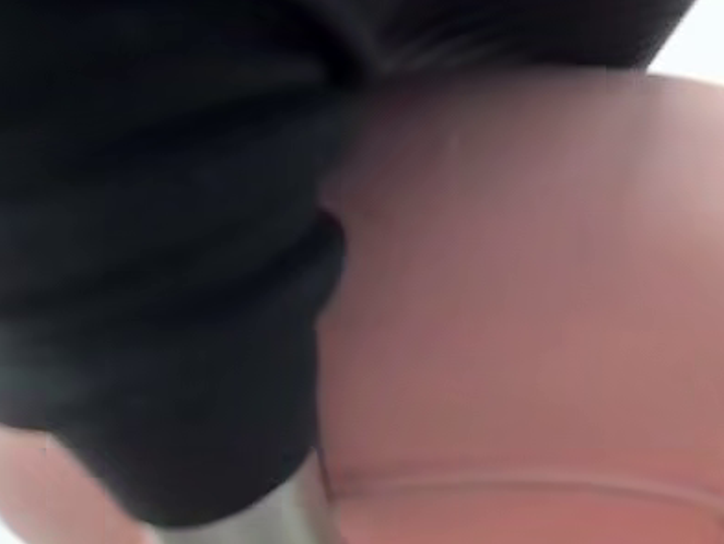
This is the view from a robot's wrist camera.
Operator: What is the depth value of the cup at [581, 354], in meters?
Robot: Approximately 0.092 meters
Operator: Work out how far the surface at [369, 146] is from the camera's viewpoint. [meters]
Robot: Approximately 0.088 meters
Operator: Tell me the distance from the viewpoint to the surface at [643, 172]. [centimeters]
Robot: Approximately 9.2 centimeters
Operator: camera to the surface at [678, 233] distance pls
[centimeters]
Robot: Approximately 9.2 centimeters
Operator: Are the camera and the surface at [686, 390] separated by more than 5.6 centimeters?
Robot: Yes
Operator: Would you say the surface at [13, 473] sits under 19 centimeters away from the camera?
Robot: Yes
